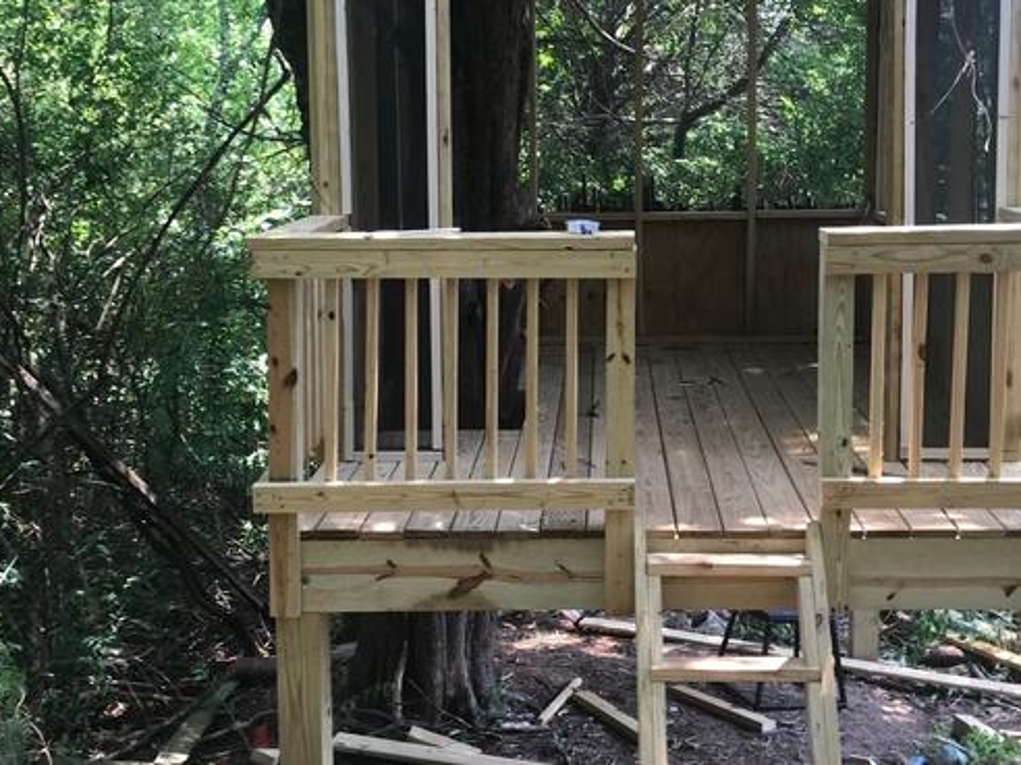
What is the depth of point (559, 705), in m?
6.549
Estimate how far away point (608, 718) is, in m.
6.375
